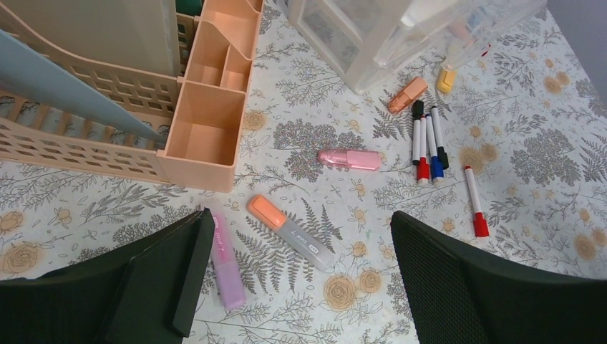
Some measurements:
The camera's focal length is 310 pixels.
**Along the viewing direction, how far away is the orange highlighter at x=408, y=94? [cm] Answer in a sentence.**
In this image, the depth of the orange highlighter at x=408, y=94 is roughly 46.7 cm.

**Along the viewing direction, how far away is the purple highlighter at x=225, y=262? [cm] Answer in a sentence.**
In this image, the depth of the purple highlighter at x=225, y=262 is roughly 32.3 cm.

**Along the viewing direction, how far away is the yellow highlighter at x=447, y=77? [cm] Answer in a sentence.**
In this image, the depth of the yellow highlighter at x=447, y=77 is roughly 49.5 cm.

